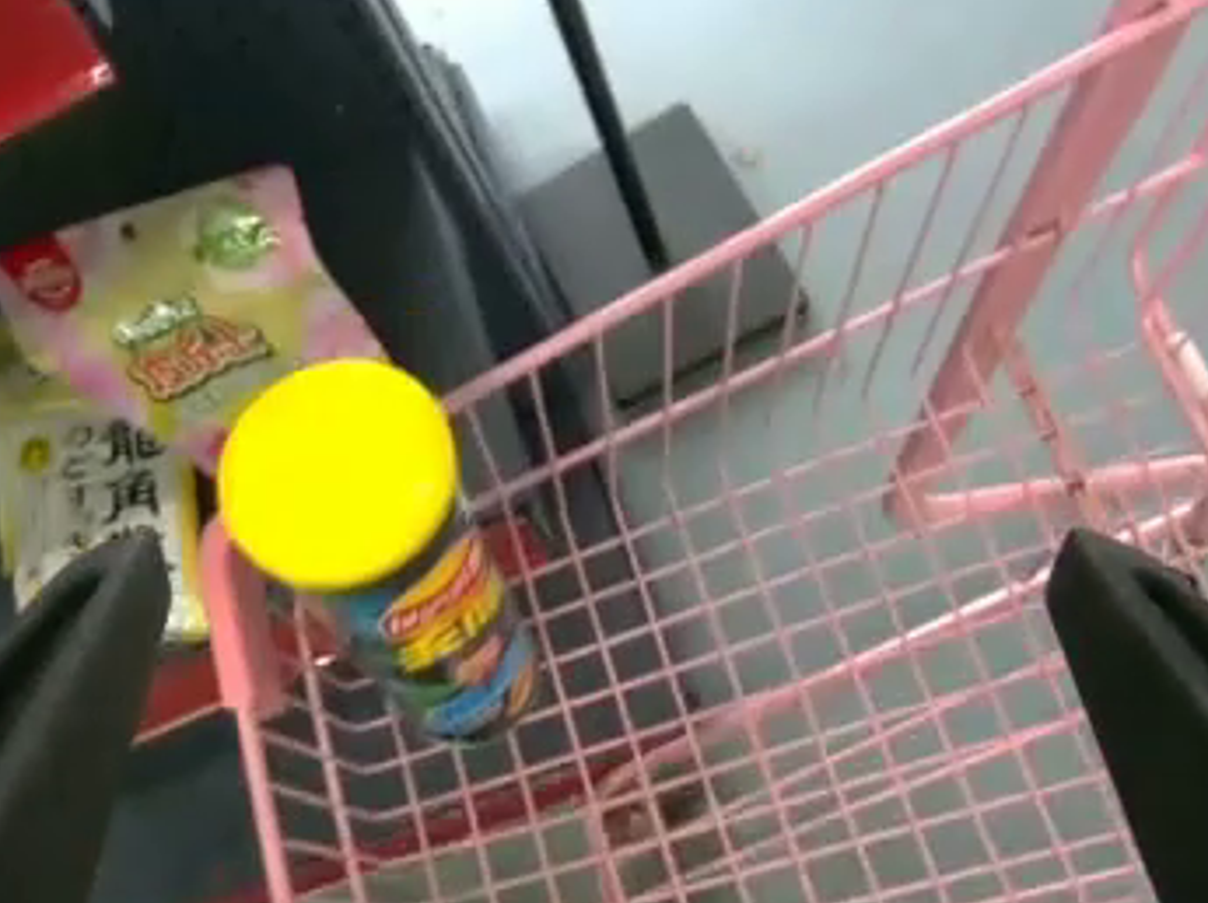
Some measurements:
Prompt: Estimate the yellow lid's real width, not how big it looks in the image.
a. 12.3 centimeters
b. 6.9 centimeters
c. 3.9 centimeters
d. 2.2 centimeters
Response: b

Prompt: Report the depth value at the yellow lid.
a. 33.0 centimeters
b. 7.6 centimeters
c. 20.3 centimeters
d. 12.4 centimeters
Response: a

